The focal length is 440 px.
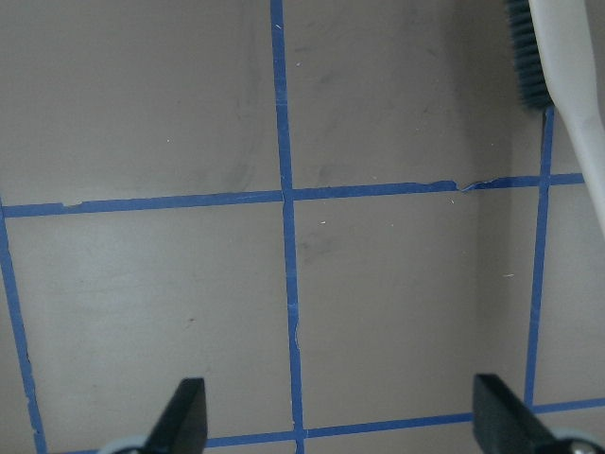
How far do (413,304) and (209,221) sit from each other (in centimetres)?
20.7

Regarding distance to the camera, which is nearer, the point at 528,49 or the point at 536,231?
the point at 528,49

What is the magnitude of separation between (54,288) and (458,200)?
1.218 ft

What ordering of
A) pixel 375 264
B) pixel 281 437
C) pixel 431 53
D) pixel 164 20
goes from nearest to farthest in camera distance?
pixel 164 20, pixel 431 53, pixel 375 264, pixel 281 437

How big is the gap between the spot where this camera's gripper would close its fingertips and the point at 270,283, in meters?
0.246

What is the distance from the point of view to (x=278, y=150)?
14.87 inches

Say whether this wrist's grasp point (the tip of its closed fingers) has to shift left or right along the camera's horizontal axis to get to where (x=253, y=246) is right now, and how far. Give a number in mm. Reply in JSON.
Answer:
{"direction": "left", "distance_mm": 60}

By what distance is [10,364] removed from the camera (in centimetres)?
39.6

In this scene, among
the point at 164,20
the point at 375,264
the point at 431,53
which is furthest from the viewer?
the point at 375,264

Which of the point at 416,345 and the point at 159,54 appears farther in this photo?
the point at 416,345

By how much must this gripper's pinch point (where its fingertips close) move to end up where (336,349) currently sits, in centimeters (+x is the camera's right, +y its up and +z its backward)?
(1.6, -6.1, -26.2)

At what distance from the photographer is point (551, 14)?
322 millimetres

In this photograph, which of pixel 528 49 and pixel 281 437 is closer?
pixel 528 49

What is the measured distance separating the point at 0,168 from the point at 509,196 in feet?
1.459

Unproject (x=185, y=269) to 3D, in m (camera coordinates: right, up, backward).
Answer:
(-0.110, -0.040, -0.392)

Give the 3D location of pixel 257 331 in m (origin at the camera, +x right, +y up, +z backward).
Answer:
(-0.048, -0.101, -0.410)

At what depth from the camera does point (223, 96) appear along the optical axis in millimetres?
364

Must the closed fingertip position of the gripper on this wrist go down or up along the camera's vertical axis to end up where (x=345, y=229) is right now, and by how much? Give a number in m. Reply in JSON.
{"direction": "up", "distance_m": 0.055}

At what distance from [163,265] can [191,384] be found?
10.57 inches

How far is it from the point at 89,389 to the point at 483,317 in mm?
382

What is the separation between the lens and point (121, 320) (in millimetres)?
396

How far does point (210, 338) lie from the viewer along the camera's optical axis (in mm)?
408

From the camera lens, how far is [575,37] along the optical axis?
0.326 m

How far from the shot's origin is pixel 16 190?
1.198 feet

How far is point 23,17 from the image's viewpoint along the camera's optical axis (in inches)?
13.34

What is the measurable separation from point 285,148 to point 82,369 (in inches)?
10.86

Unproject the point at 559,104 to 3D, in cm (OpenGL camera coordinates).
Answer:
(19.6, 9.3, -33.9)
